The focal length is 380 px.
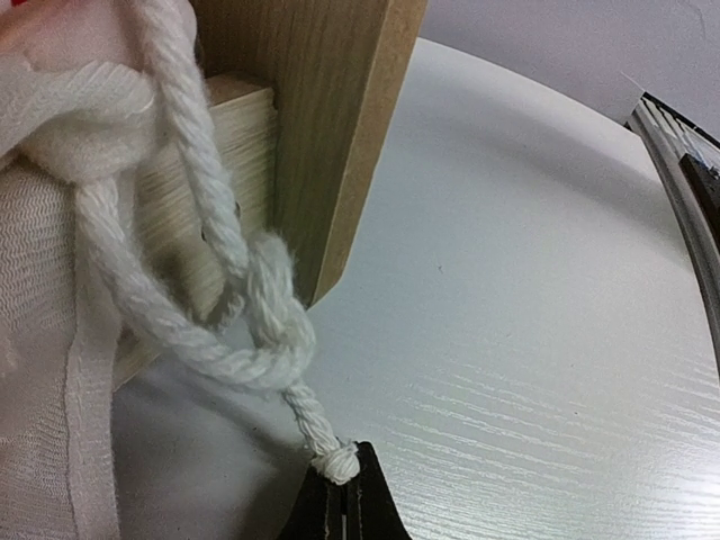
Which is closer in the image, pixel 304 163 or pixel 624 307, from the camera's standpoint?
pixel 304 163

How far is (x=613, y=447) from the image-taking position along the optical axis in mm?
108

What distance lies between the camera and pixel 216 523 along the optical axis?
0.272 feet

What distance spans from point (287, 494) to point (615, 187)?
257 millimetres

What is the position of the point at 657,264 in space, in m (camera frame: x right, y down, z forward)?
(0.179, 0.001, 0.173)

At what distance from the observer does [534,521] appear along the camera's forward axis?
0.300 ft

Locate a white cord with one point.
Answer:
[252, 367]

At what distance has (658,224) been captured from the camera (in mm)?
199

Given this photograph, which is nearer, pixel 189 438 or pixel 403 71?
pixel 403 71

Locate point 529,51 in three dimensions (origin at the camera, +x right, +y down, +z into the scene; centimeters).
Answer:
(17.7, -20.9, 30.8)

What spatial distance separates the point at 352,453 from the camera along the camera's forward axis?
0.270 ft

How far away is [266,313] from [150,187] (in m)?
0.029

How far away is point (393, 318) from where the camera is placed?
129 millimetres

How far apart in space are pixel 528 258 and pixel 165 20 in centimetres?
15.8

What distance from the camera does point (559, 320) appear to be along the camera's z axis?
139 mm

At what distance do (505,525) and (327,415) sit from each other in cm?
6.6

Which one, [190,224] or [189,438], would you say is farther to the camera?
[189,438]

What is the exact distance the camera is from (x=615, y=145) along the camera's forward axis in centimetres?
25.4
